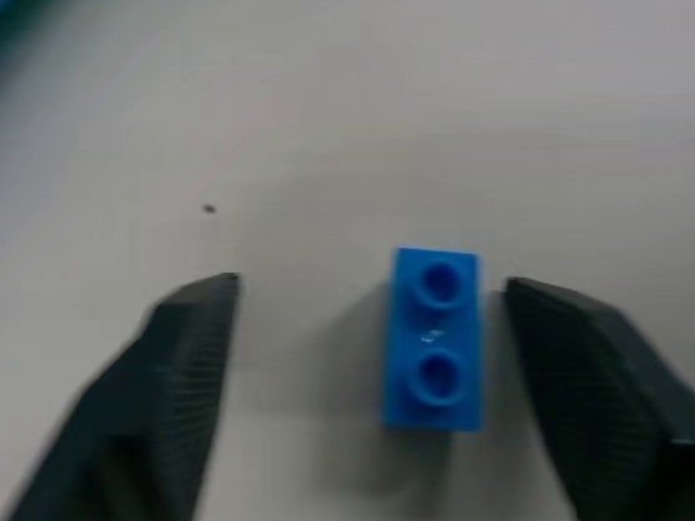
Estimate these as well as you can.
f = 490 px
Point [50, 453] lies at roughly 6 cm from the camera.
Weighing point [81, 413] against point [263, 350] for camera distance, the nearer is point [81, 413].
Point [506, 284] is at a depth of 10 cm.
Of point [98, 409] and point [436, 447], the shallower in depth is point [98, 409].
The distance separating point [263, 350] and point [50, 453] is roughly 4 cm.
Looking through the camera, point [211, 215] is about 11 cm away.
